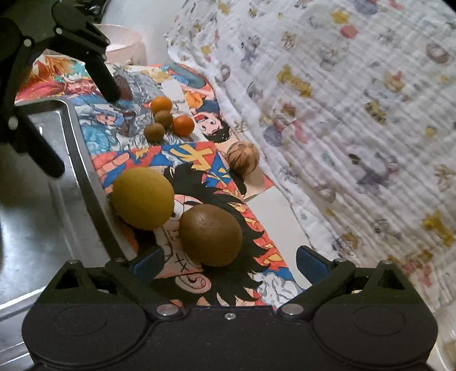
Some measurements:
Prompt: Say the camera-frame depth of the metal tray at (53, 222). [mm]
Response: Around 147 mm.

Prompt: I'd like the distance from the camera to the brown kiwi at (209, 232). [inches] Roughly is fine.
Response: Around 8 in.

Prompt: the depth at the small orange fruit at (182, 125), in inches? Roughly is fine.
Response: Around 12 in.

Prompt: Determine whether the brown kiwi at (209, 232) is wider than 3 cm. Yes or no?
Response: Yes.

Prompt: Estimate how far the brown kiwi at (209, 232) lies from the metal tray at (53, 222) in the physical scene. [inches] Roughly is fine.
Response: Around 6 in.

